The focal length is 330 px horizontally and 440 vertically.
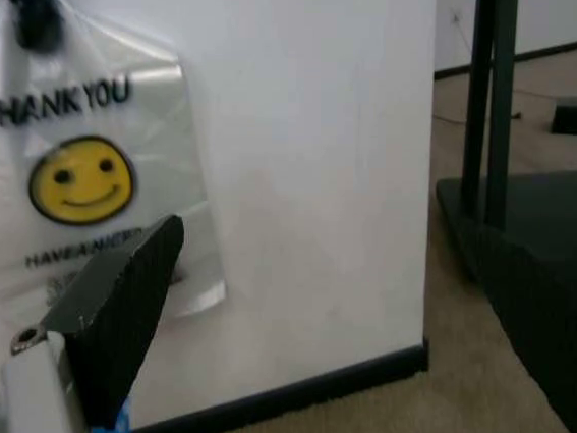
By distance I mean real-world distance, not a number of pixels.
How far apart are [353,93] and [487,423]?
1.589ft

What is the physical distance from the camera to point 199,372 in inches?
22.64

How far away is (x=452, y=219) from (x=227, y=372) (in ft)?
2.437

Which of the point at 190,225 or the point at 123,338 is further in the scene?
the point at 190,225

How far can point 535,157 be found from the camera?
1400 mm

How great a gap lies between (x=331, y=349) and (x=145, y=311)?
56.0 centimetres

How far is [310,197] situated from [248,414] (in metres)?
0.333

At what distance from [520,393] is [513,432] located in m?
0.073

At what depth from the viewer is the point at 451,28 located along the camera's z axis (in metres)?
2.626

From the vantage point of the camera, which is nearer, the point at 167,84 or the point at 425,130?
the point at 167,84

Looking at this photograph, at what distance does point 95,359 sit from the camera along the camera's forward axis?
0.233ft

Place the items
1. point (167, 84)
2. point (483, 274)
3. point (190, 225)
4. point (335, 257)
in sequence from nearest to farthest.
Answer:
point (483, 274) < point (167, 84) < point (190, 225) < point (335, 257)

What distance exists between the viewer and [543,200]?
0.949 m

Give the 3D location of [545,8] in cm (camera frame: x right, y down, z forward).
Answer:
(195.4, -118.2, 250.9)

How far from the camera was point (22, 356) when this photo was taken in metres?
0.063

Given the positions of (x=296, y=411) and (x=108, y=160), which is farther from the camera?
(x=296, y=411)

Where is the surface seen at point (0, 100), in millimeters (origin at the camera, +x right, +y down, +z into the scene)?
(-342, -103, 385)

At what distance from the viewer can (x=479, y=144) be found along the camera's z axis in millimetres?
1008

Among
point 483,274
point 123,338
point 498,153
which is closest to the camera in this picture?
point 123,338

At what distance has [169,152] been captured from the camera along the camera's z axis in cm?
44.7

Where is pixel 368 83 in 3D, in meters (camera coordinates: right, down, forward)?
(0.117, -0.146, 0.484)

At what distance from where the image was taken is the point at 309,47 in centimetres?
45.5

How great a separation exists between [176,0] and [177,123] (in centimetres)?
11.4
